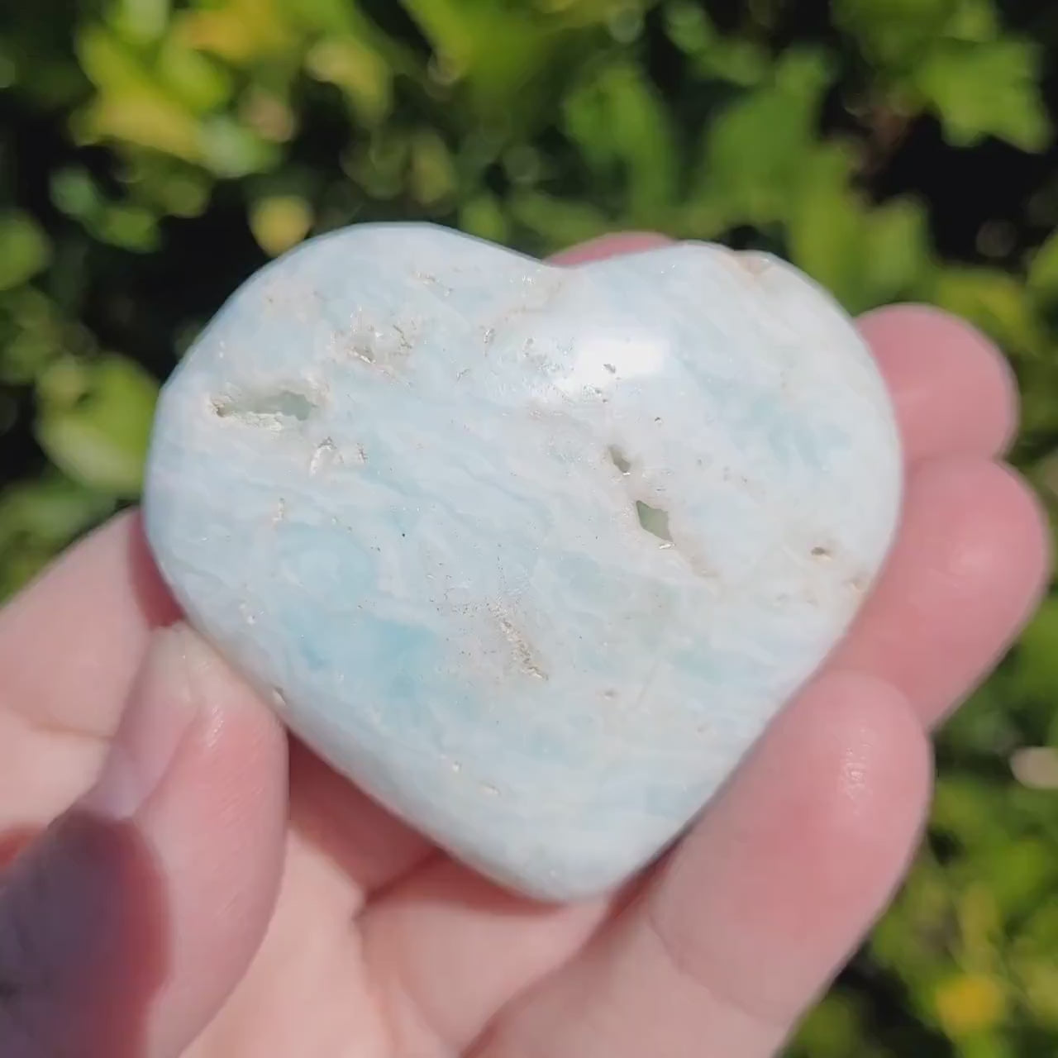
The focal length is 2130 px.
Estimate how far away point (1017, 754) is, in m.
0.20
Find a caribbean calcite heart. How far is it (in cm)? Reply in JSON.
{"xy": [526, 526], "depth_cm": 16.4}
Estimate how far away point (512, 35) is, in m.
0.18
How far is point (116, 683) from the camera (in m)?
0.18
